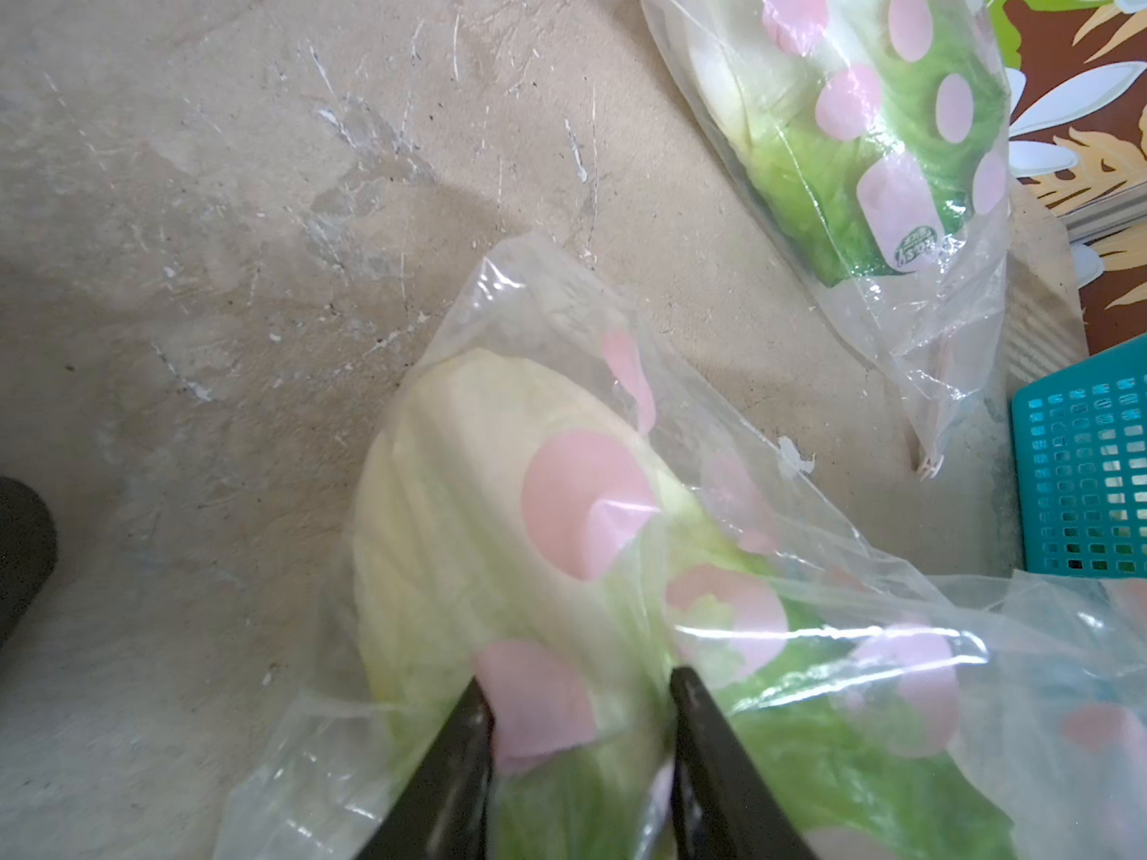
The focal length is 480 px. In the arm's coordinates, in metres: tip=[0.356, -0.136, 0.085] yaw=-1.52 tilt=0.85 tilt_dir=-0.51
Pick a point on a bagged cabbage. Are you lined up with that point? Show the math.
Bagged cabbage: pixel (848, 99)
Where the gripper would land, going straight down: (590, 697)
Gap right in the picture ~ 0.123 m
Gap up in the picture ~ 0.192 m
Picture right, in the arm's axes = (cos(yaw), sin(yaw)) = (cos(-1.52), sin(-1.52)) = (0.051, -0.999)
Picture up, in the arm's axes = (-sin(yaw), cos(yaw)) = (0.999, 0.051)
Move = gap right * picture right + gap up * picture up = 0.123 * (0.051, -0.999) + 0.192 * (0.999, 0.051) = (0.198, -0.113) m
Target = tip + move = (0.356, -0.136) + (0.198, -0.113) = (0.554, -0.249) m
Length of the move = sqrt(0.198**2 + (-0.113)**2) = 0.228 m
Lined up (within 0.02 m)? 0.228 >= 0.02, so no
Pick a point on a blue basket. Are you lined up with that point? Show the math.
Blue basket: pixel (1140, 437)
Where the gripper would land, going straight down: (590, 697)
Gap right in the picture ~ 0.422 m
Gap up in the picture ~ 0.090 m
Picture right, in the arm's axes = (cos(yaw), sin(yaw)) = (cos(-1.52), sin(-1.52)) = (0.051, -0.999)
Picture up, in the arm's axes = (-sin(yaw), cos(yaw)) = (0.999, 0.051)
Move = gap right * picture right + gap up * picture up = 0.422 * (0.051, -0.999) + 0.090 * (0.999, 0.051) = (0.111, -0.417) m
Target = tip + move = (0.356, -0.136) + (0.111, -0.417) = (0.467, -0.553) m
Length of the move = sqrt(0.111**2 + (-0.417)**2) = 0.432 m
Lined up (within 0.02 m)? 0.432 >= 0.02, so no
